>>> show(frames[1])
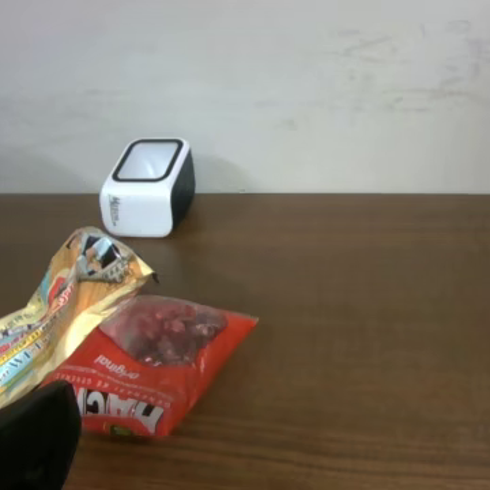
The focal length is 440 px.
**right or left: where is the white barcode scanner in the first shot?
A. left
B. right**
A

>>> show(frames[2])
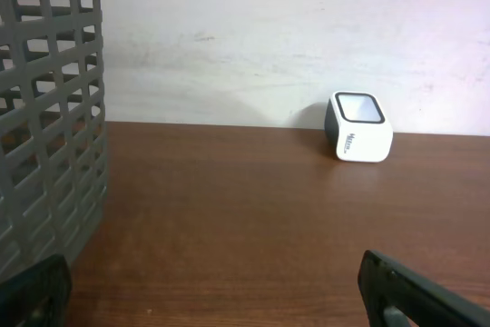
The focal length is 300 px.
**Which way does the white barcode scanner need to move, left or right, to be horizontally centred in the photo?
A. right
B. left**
B

